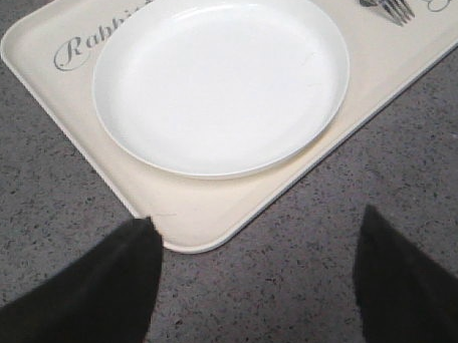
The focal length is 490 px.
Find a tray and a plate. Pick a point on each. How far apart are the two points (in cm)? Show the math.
Tray: pixel (50, 48), depth ≈ 40.2 cm
Plate: pixel (224, 75), depth ≈ 37.0 cm
Gap across the image ≈ 14.5 cm
Depth gap = 40.2 - 37.0 = 3.2 cm
Total distance = √(gap across the image² + depth gap²) = √(14.5² + 3.2²) = 14.8 cm
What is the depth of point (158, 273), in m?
0.117
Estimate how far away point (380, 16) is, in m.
0.398
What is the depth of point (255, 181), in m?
0.320
